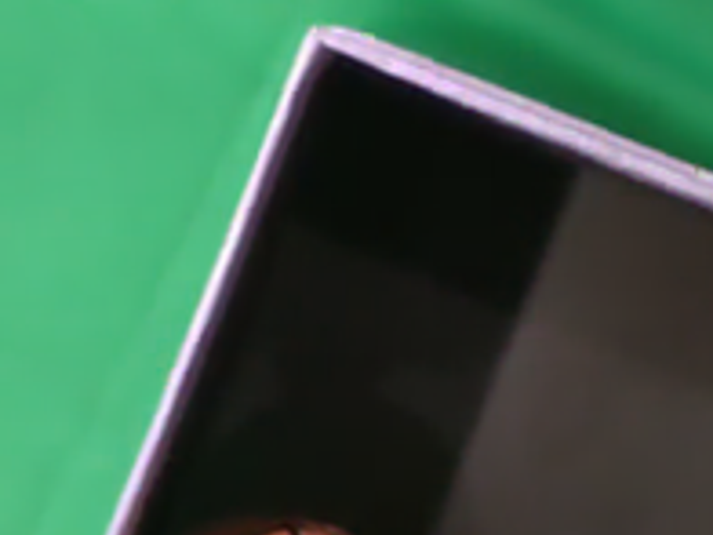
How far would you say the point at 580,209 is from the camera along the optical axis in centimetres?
32.6

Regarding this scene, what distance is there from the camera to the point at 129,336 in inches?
13.07

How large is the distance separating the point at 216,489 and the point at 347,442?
2.8cm

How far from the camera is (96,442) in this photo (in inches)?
13.10

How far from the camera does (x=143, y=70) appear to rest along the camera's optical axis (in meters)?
0.33

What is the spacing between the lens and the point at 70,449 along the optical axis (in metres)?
0.33

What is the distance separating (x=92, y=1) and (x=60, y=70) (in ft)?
0.05

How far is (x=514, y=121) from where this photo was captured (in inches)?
11.46

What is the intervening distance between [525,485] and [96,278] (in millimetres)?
96

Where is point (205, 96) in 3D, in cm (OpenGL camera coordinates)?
(-3.1, 3.5, -33.1)

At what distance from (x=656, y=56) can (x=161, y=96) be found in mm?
100

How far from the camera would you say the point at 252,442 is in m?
0.33

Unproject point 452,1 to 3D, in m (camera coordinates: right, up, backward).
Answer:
(0.019, 0.054, -0.329)

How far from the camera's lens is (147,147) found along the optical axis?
1.087ft

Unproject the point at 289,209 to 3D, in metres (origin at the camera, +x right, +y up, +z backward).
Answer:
(-0.013, 0.012, -0.326)

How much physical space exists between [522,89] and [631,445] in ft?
0.24

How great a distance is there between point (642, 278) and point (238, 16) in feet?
0.32

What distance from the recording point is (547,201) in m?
0.33
